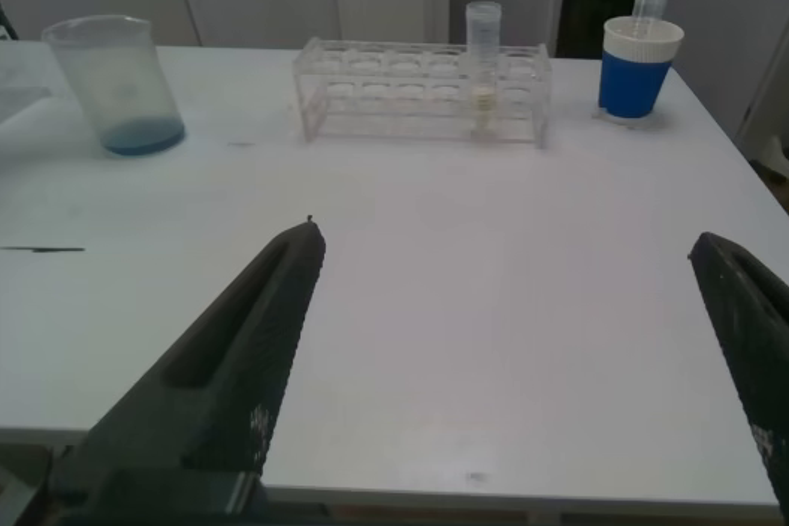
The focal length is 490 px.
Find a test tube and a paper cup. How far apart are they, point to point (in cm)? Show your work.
Test tube: pixel (486, 65), depth: about 44.7 cm
Paper cup: pixel (638, 59), depth: about 47.1 cm
Gap in the image plane: about 15.1 cm
Depth gap = 47.1 - 44.7 = 2.4 cm
Straight-line distance = sqrt(gap in the image plane^2 + depth gap^2) = sqrt(15.1^2 + 2.4^2) = 15.3 cm
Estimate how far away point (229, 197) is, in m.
0.405
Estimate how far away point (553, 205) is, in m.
0.407
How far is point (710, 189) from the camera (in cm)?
42.8
